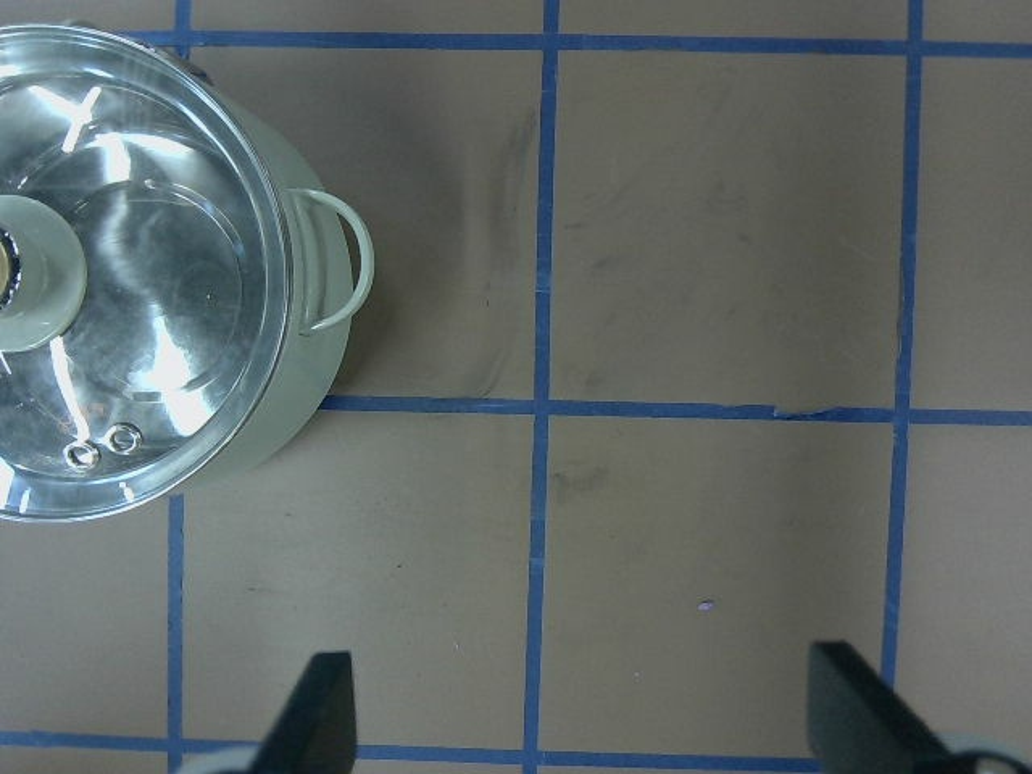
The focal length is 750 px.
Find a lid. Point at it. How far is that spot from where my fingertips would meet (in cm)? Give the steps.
Where the fingertips would meet: pixel (576, 662), depth ≈ 16.0 cm
Lid: pixel (145, 281), depth ≈ 39.4 cm
Ahead = object depth − fingertip depth = 39.4 − 16.0 = 23.4 cm
Right of the fingertips ≈ -21.2 cm
Down from the fingertips ≈ -11.3 cm
Straight-line distance = √(ahead² + right² + down²) = √(23.4² + (-21.2)² + (-11.3)²) = 33.5 cm
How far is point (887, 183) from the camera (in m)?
0.479
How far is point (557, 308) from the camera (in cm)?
48.8
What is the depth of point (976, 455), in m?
0.486
